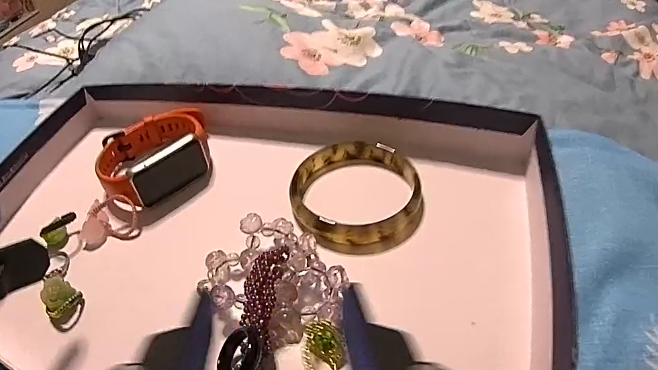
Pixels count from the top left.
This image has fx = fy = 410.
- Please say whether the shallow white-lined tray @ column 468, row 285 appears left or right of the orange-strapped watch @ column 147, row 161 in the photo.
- Right.
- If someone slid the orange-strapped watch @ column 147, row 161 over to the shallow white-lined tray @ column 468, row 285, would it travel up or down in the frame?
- Down.
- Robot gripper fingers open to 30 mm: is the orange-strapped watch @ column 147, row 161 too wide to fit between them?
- Yes.
